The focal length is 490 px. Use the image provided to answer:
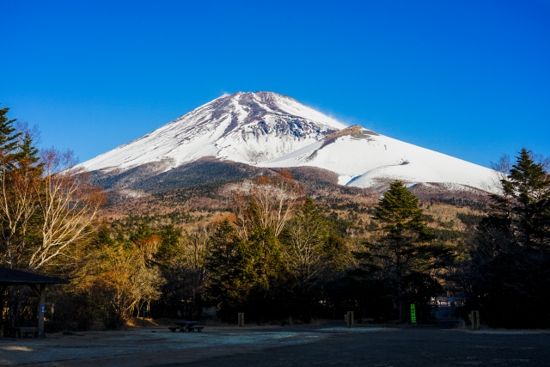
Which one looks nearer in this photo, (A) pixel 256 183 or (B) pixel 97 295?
(B) pixel 97 295

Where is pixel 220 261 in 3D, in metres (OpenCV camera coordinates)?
(-3.98, 5.70, 35.81)

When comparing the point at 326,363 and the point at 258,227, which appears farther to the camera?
the point at 258,227

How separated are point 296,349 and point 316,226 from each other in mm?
26790

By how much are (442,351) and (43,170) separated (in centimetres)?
2041

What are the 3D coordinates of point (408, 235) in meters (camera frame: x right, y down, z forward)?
(9.69, 3.80, 35.62)

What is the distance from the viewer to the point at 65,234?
23625 mm

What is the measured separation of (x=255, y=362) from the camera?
1071cm

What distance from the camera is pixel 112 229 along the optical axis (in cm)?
7281

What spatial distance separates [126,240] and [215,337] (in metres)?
42.9

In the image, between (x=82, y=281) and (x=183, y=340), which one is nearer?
(x=183, y=340)

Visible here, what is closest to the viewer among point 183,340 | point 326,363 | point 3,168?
point 326,363

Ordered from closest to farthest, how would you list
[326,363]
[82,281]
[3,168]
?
1. [326,363]
2. [3,168]
3. [82,281]

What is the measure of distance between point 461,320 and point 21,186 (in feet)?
75.4

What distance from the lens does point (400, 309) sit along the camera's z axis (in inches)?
1310

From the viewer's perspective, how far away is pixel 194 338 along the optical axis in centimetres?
1853

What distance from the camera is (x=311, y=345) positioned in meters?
15.1

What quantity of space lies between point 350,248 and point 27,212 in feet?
105

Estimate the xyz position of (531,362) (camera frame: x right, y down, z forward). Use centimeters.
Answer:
(494, 344, 947)

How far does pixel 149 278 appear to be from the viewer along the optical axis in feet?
119

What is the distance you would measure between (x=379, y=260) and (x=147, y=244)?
24675mm

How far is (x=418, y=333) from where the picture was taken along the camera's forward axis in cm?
2081

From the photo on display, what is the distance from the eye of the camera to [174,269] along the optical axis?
42531mm
